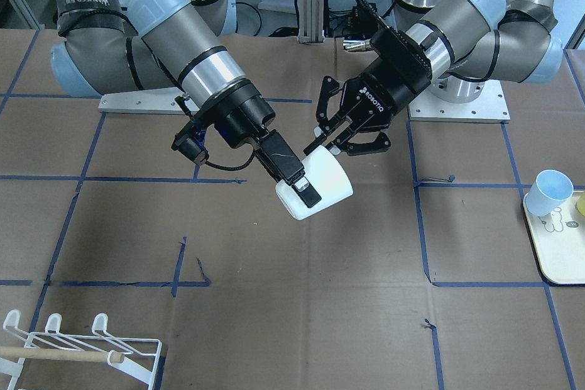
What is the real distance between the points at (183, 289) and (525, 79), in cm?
70.7
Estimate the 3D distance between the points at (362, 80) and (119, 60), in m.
0.341
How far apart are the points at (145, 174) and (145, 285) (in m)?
0.264
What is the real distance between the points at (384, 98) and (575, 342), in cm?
60.0
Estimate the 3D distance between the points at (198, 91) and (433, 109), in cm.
68.4
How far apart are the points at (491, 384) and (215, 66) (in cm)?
68.1
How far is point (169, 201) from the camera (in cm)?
93.6
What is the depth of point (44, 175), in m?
0.946
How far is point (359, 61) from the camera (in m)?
1.140
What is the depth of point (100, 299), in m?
0.824
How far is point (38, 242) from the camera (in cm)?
86.7
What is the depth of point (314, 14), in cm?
111.6
